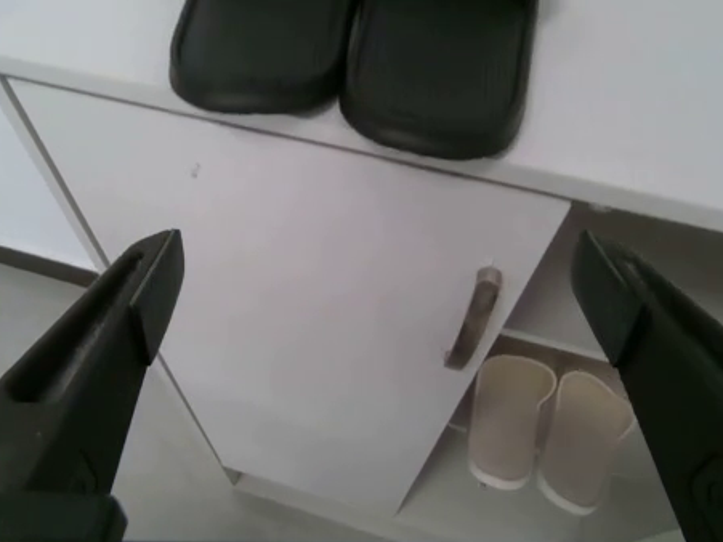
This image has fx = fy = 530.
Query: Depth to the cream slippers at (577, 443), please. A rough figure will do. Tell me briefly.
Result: 64 cm, roughly.
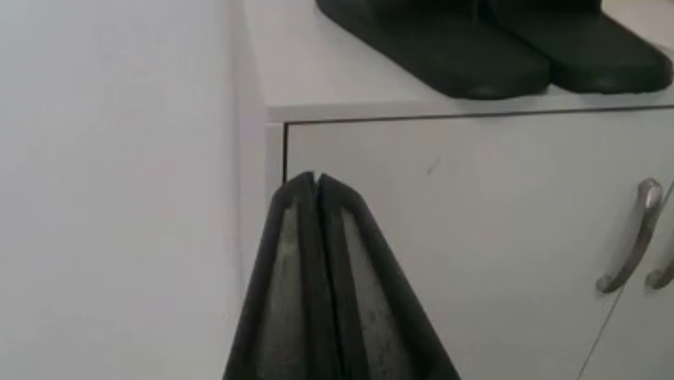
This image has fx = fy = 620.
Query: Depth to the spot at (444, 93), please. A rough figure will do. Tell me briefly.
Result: 37 cm, roughly.
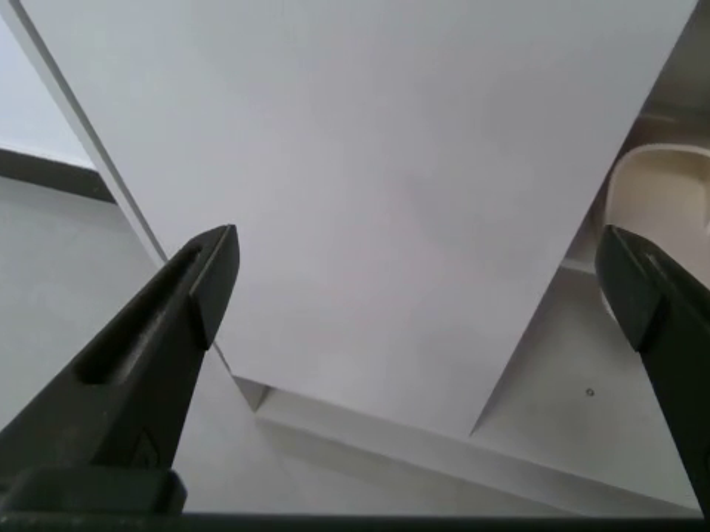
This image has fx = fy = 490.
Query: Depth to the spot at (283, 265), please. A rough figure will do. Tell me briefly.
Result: 36 cm, roughly.
